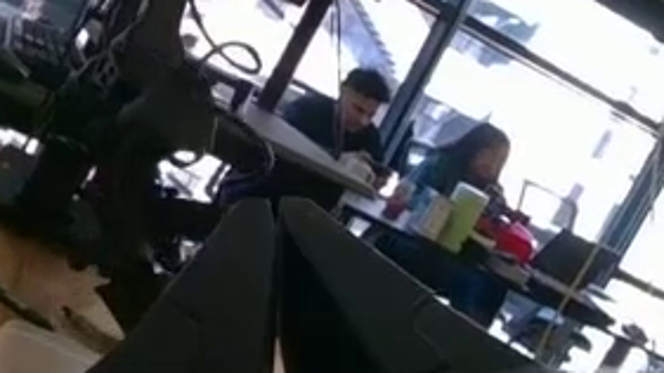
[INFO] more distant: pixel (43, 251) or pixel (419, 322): Pixel (43, 251).
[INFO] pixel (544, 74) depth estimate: 3.91 meters.
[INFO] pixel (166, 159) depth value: 0.61 meters.
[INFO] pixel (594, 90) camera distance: 3.99 meters.
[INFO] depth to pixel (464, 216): 2.76 meters.
